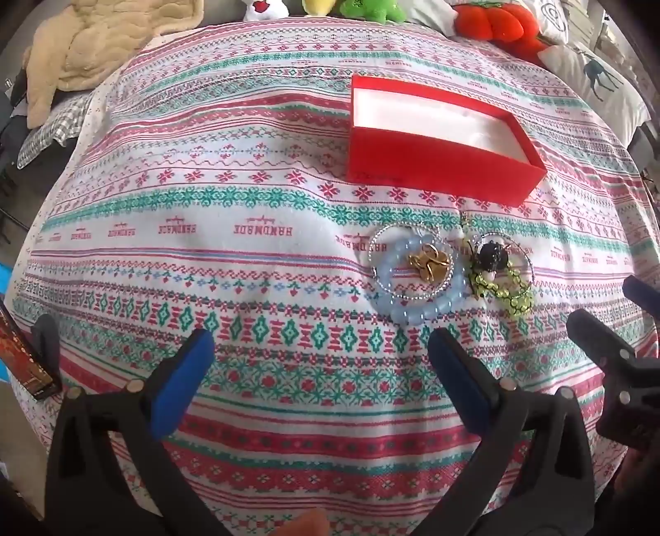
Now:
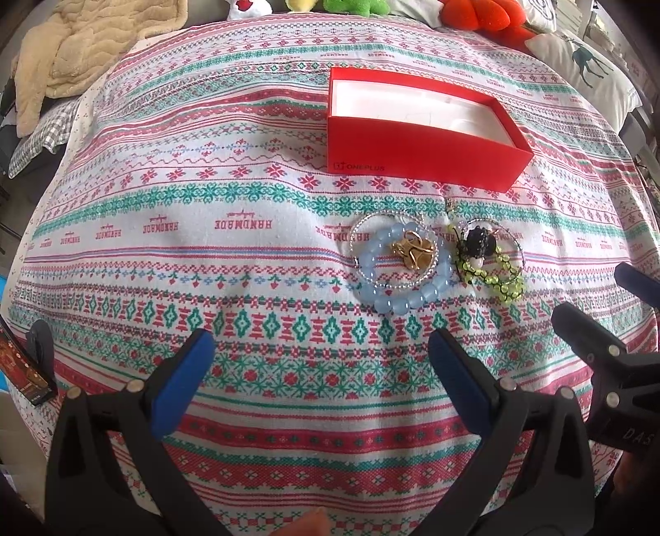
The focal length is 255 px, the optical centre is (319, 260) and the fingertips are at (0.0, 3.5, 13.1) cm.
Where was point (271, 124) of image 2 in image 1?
[290, 130]
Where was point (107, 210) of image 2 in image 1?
[121, 207]
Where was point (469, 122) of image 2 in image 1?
[485, 136]
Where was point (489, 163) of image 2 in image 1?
[503, 179]
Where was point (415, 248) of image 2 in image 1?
[432, 260]
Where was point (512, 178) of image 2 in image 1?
[524, 194]
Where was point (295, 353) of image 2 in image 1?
[313, 360]
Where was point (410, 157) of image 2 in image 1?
[428, 169]
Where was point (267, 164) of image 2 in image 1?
[288, 170]
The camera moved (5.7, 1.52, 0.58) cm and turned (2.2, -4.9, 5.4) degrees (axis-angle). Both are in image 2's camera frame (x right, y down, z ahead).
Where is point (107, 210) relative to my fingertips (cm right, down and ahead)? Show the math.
Same point in image 1: (121, 207)
Lens distortion: too large to triangulate
Estimated depth ≈ 17.2 cm
Right of the camera ≈ -19.7 cm
Down from the camera ≈ -4.7 cm
From the fingertips = (right, down, depth) − fingertips = (-19.7, -4.7, 17.2) − (0.0, 3.5, 13.1) = (-19.7, -8.2, 4.1) cm
Between the fingers? no
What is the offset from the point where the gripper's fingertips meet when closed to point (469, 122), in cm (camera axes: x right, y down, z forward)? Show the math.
Same point in image 1: (485, 136)
Lens distortion: too large to triangulate
Estimated depth ≈ 18.7 cm
Right of the camera ≈ 14.5 cm
Down from the camera ≈ -13.3 cm
From the fingertips = (right, down, depth) − fingertips = (14.5, -13.3, 18.7) − (0.0, 3.5, 13.1) = (14.5, -16.8, 5.6) cm
Between the fingers? no
